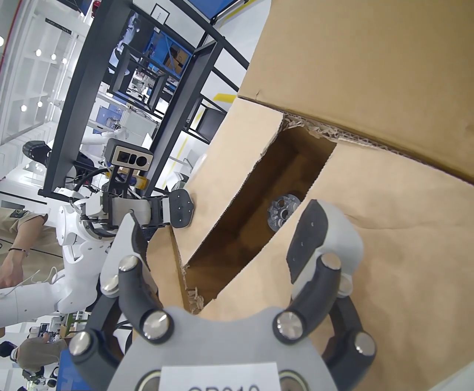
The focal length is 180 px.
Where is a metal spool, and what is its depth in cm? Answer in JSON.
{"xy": [282, 208], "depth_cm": 26.4}
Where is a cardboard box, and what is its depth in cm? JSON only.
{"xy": [380, 79], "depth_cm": 10.3}
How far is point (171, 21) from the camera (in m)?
2.586
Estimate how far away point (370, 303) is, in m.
0.091
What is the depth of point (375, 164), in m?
0.104
